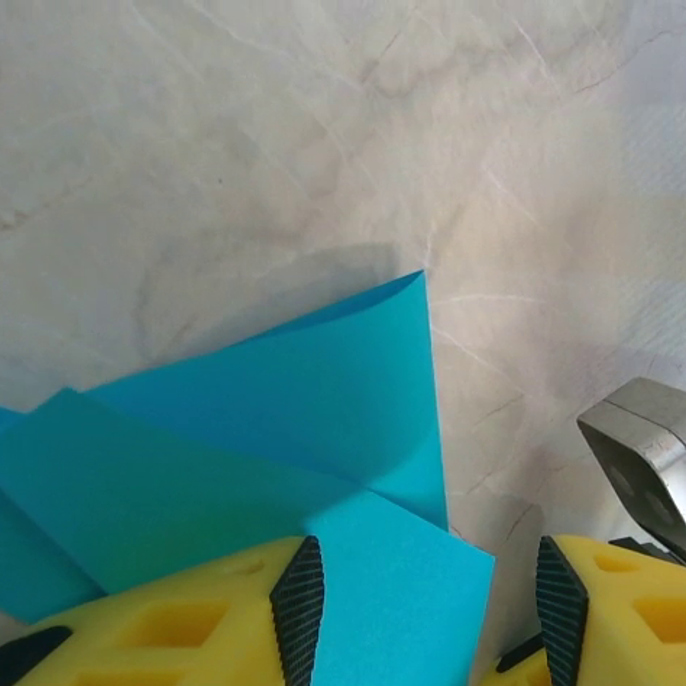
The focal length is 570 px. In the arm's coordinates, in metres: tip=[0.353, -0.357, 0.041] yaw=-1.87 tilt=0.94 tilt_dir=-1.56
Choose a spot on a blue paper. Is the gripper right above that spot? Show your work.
Blue paper: at (144, 502)
Spot straight below the gripper: (344, 528)
Error right in the image ≈ -0.035 m
Error up in the image ≈ 0.019 m
Image right, in the arm's axes = (cos(yaw), sin(yaw)) = (cos(-1.87), sin(-1.87)) = (-0.295, -0.956)
Image up, in the arm's axes = (-sin(yaw), cos(yaw)) = (0.956, -0.295)
Move = error right · image right + error up · image up = -0.035 · (-0.295, -0.956) + 0.019 · (0.956, -0.295) = (0.028, 0.028) m
Goal = tip + move = (0.353, -0.357) + (0.028, 0.028) = (0.381, -0.329) m
Length of the move = √(0.028² + 0.028²) = 0.040 m
Lined up (within 0.02 m)? 0.040 ≥ 0.02, so no
